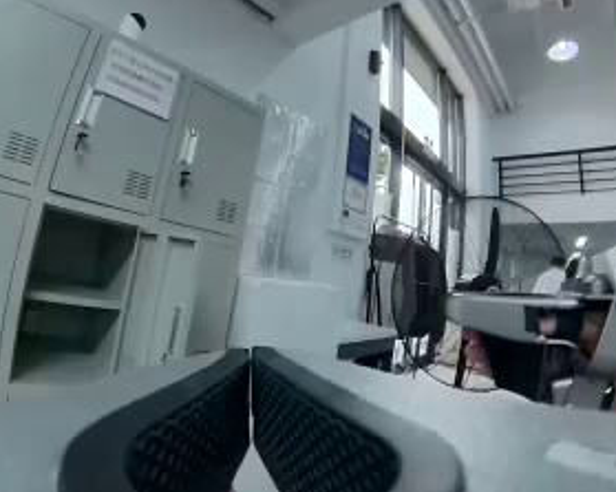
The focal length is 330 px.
At what distance from the camera does the spot at pixel [330, 276] appear?
It's about 7.1 feet away.
Camera-to-spot at pixel [266, 307] range?
Estimated at 3.6 feet.
Please tell me the depth of the spot at pixel [568, 193] as seen from the camera.
The spot at pixel [568, 193] sits about 17.4 feet away.
